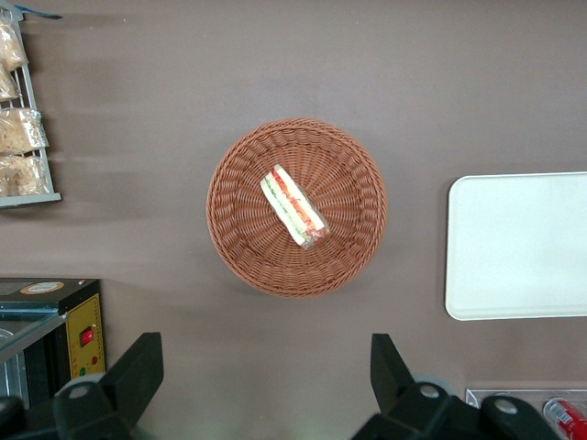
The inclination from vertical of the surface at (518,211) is 90°.
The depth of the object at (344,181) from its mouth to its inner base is 0.04 m.
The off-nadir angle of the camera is 8°.
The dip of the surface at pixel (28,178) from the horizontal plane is 4°.
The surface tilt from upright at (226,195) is 37°.
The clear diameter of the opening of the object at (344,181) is 0.27 m.
